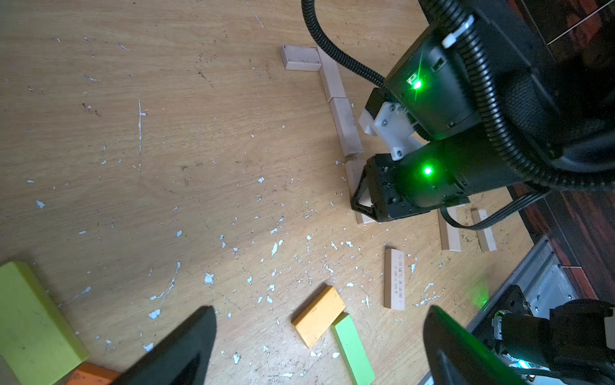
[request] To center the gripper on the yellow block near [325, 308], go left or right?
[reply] Right, that's it.
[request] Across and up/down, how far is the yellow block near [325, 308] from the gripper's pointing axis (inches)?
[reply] You'd move 0.5 inches to the right and 5.3 inches down.
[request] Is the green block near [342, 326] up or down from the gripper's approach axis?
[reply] In the gripper's frame, the vertical direction toward the green block near [342, 326] is down.
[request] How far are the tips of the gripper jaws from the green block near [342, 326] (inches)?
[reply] roughly 7.4 inches
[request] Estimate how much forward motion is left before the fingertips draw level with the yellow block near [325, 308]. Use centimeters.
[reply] Close to 10.5 centimeters.
